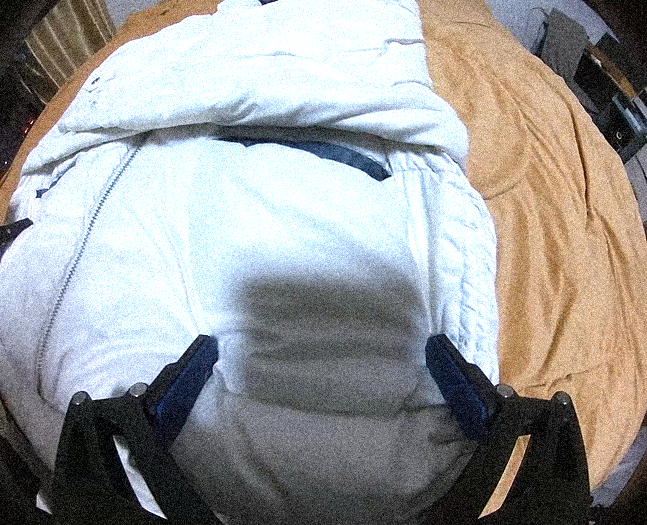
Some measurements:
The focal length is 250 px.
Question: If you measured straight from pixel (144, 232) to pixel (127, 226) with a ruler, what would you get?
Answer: ~19 millimetres

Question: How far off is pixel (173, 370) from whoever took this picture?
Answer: ~72 millimetres

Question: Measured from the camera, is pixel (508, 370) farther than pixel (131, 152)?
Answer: Nope

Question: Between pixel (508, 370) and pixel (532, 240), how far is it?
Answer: ~105 millimetres

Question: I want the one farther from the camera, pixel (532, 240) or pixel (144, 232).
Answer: Pixel (532, 240)

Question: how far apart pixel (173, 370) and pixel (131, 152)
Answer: ~199 millimetres

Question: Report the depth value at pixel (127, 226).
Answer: ~125 millimetres

